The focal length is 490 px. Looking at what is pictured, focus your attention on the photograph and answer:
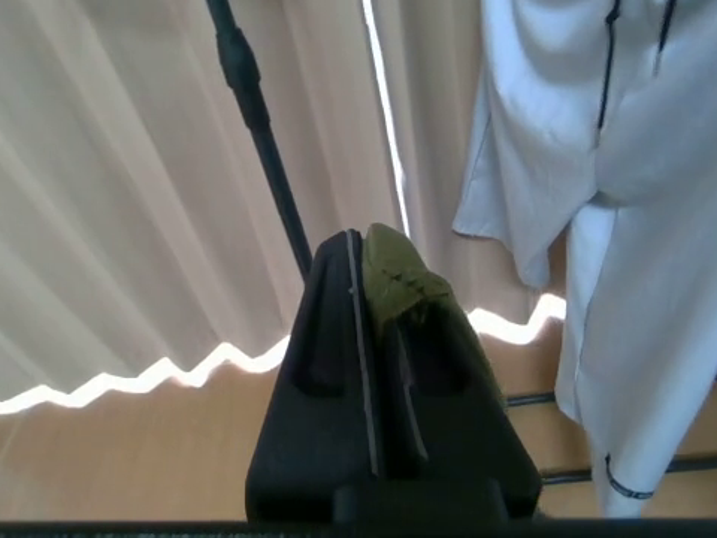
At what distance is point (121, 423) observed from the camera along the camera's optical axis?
1.07 metres

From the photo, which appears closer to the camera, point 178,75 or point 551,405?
point 178,75

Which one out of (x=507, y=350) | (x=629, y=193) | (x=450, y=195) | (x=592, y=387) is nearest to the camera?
(x=629, y=193)

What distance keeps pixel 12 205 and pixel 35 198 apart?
0.148 feet

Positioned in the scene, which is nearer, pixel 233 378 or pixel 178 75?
pixel 178 75

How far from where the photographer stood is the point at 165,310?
938 mm

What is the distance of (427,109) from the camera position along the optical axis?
2.216 feet

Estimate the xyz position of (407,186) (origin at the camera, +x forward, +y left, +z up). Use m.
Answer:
(0.749, -0.073, 0.128)

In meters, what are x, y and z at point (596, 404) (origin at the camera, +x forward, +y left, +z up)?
(0.601, -0.286, -0.163)

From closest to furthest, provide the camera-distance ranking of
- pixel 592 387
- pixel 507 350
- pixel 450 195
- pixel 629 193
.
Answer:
pixel 629 193, pixel 592 387, pixel 450 195, pixel 507 350

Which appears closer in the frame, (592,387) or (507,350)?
(592,387)

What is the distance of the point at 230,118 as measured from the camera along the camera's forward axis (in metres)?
0.68

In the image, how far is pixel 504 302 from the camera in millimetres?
974

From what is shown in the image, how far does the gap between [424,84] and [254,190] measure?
29.5 cm

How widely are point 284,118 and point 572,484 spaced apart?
74.9 cm

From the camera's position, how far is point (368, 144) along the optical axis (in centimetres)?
70.0

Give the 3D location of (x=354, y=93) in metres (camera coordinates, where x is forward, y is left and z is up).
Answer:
(0.650, 0.006, 0.236)

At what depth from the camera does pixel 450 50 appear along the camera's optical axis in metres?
0.63

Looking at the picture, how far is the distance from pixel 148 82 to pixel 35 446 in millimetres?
916

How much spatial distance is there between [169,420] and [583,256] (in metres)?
0.90

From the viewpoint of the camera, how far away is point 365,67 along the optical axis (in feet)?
2.05

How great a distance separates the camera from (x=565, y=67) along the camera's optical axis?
1.520ft

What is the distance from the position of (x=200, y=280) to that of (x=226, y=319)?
0.11m
